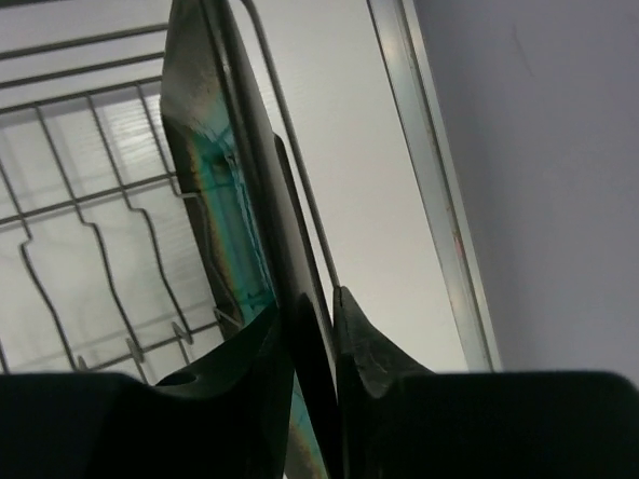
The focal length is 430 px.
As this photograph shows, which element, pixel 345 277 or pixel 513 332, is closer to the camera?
pixel 345 277

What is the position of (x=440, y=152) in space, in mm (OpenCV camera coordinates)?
(110, -79, 383)

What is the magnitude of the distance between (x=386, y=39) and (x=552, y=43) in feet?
0.431

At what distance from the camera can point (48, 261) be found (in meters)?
0.294

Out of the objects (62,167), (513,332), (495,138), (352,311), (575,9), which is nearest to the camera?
(352,311)

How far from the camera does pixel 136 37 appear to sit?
296 millimetres

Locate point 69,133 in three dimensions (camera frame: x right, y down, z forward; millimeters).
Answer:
(-169, -72, 290)

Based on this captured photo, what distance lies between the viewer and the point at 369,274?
0.367 m

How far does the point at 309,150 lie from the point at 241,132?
24.4 centimetres

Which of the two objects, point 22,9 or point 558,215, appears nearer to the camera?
point 22,9

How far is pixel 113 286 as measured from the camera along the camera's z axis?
30.7 cm

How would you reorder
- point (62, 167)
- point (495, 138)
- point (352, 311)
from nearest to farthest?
point (352, 311)
point (62, 167)
point (495, 138)

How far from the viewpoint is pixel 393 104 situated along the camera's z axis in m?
0.359

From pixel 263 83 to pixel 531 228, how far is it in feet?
0.814

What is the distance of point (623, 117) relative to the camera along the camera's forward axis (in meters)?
0.246

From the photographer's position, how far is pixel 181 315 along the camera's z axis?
12.64 inches

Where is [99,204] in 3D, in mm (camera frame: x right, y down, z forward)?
(-153, -24, 299)

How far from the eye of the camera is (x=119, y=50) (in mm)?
294

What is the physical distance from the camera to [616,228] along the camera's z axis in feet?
0.916

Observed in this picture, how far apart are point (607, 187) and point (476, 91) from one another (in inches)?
5.18

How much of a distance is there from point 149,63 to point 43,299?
0.179 meters

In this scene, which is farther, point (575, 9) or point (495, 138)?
point (495, 138)

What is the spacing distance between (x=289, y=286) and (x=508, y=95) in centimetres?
29.1
